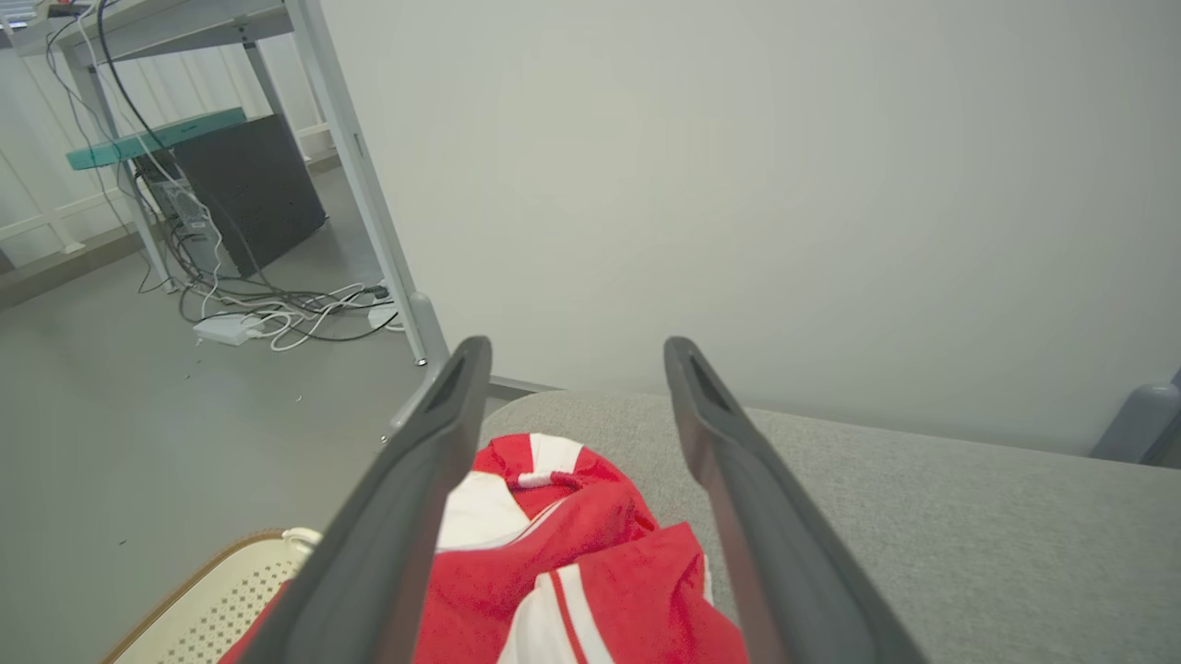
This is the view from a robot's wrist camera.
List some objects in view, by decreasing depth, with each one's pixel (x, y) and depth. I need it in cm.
1. black computer tower: [254, 183]; 147.1 cm
2. white power strip: [229, 329]; 117.4 cm
3. white power strip: [380, 315]; 115.7 cm
4. teal box: [125, 148]; 111.7 cm
5. beige plastic basket: [205, 616]; 45.3 cm
6. red and white cloth: [547, 551]; 18.3 cm

